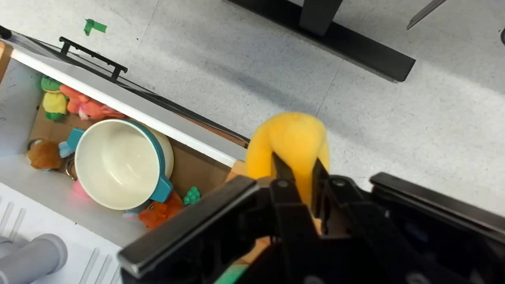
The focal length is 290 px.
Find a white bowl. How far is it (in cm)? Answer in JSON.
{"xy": [117, 164], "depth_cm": 44.4}
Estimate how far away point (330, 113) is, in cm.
90.5
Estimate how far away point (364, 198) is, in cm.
12.5
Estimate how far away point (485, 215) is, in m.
0.107
